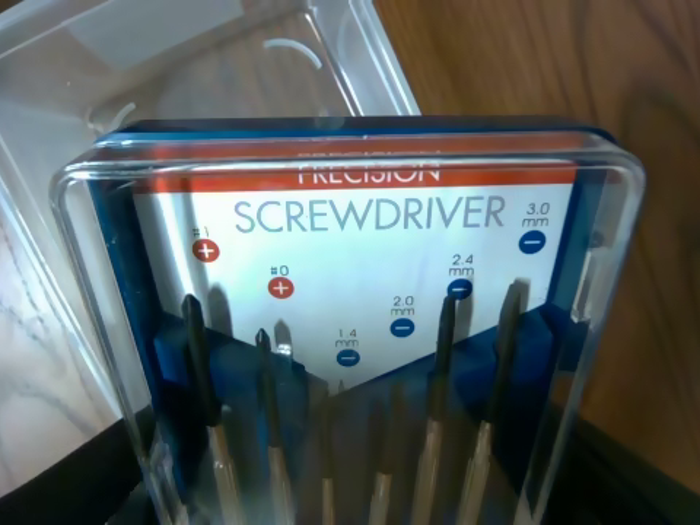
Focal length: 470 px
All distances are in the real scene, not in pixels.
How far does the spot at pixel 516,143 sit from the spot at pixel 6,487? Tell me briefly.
I'd say 0.404 metres.
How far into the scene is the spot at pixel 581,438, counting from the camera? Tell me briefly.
That's 0.074 metres.
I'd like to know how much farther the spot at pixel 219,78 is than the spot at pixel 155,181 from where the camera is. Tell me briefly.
Estimated 0.236 metres.
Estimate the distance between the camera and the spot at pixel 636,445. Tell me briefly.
Its depth is about 0.351 metres.
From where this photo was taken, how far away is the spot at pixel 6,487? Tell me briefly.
Its depth is about 0.321 metres.
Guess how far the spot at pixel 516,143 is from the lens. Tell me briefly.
About 0.061 metres.
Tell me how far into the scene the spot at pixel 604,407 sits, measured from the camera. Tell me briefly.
Close to 0.345 metres.
